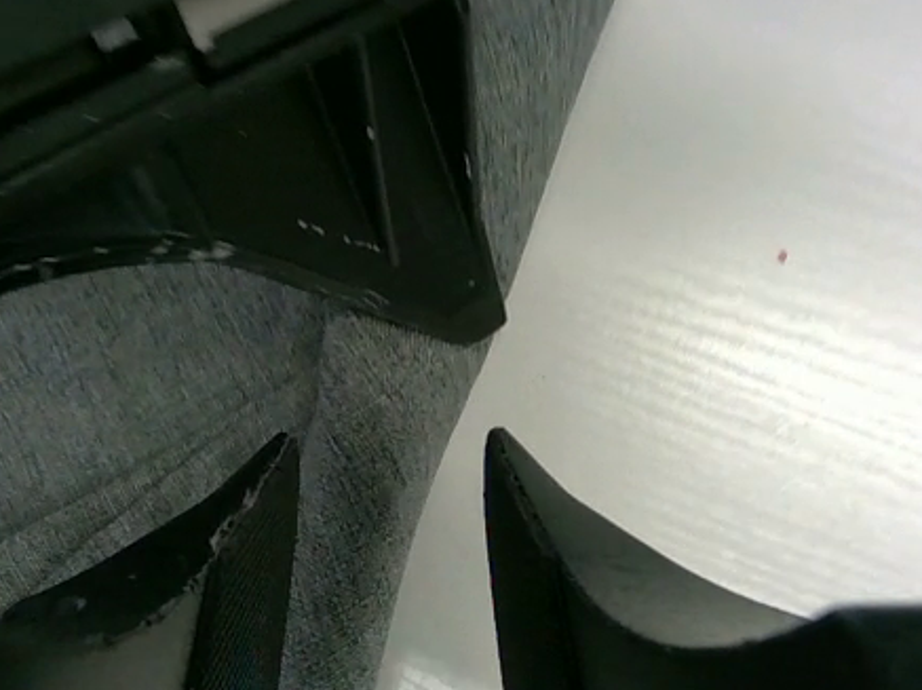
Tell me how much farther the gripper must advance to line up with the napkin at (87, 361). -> 60 millimetres
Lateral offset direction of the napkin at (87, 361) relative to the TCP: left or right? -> left
